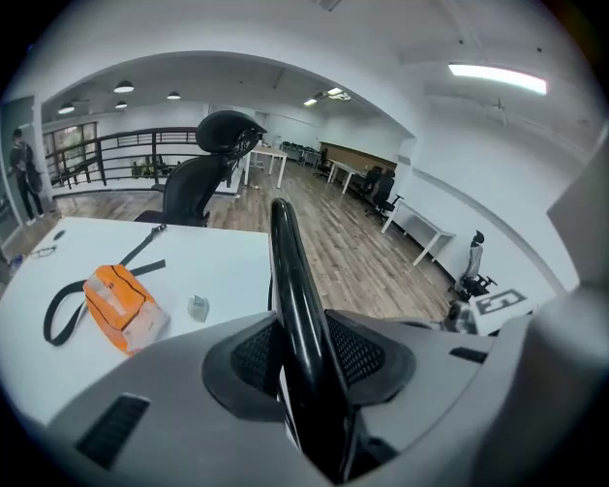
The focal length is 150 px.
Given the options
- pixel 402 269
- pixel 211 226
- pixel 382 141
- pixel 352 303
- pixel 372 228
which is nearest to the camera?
pixel 352 303

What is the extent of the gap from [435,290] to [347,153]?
4937mm

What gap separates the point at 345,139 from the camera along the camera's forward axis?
4528mm

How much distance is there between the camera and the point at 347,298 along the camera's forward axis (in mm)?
1281

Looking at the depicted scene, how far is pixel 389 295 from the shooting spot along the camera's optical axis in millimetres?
1435

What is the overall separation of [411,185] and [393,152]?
1.035 m

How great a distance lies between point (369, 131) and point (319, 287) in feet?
15.837

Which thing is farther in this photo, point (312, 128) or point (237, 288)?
point (312, 128)

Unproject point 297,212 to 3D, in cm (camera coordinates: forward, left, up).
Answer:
(233.9, 11.1, 50.8)

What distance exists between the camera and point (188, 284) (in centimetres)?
24.4

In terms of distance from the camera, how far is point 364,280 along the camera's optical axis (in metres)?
1.530

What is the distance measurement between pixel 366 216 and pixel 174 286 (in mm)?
3483

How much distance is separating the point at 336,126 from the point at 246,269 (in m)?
6.724

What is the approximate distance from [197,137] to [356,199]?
4299 mm

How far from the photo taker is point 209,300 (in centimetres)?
23.9

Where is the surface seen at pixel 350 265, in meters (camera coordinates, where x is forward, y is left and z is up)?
(1.658, -0.533, -0.263)

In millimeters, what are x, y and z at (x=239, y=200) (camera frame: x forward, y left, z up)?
(2145, 1030, 674)

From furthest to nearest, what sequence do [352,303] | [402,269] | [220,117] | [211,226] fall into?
[402,269] → [211,226] → [352,303] → [220,117]

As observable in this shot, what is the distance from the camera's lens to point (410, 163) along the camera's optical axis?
2.617 m

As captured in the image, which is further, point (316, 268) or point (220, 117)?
point (316, 268)

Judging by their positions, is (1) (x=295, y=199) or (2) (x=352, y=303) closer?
(2) (x=352, y=303)

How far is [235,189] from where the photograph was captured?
2.280 m

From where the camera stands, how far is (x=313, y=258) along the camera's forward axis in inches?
62.11
